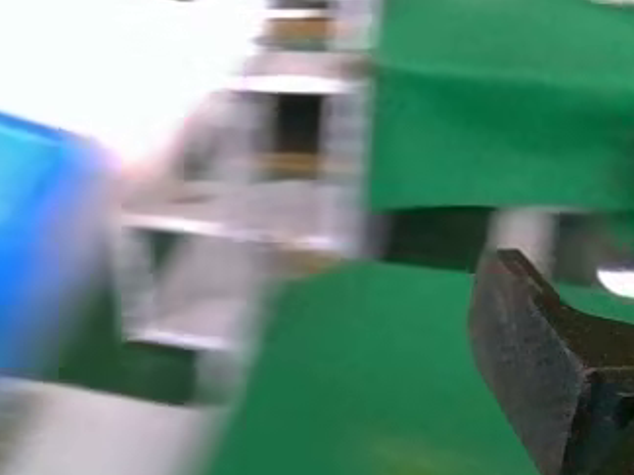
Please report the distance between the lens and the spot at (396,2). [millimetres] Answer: The distance between the lens and the spot at (396,2) is 1635 millimetres.
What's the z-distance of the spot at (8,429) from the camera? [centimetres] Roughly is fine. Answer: The camera is separated from the spot at (8,429) by 79 centimetres.
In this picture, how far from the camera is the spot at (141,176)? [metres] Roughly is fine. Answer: The distance between the lens and the spot at (141,176) is 0.48 metres.
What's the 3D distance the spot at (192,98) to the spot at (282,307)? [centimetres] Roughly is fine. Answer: As the crow flies, the spot at (192,98) to the spot at (282,307) is 29 centimetres.
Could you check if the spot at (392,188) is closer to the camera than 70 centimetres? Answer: No
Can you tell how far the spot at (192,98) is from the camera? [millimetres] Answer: Looking through the camera, the spot at (192,98) is about 549 millimetres away.
